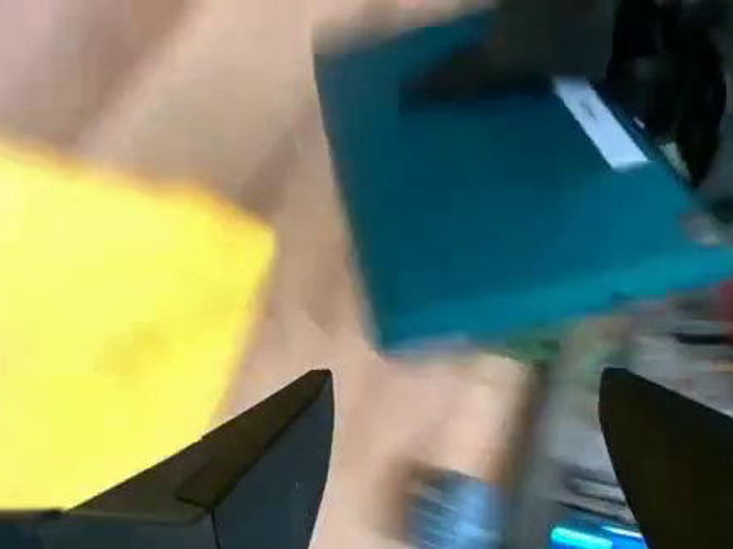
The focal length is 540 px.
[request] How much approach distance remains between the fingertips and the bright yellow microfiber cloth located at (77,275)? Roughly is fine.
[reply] 12cm along the approach axis.
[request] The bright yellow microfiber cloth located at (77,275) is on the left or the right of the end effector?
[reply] For the bright yellow microfiber cloth located at (77,275), it's left.
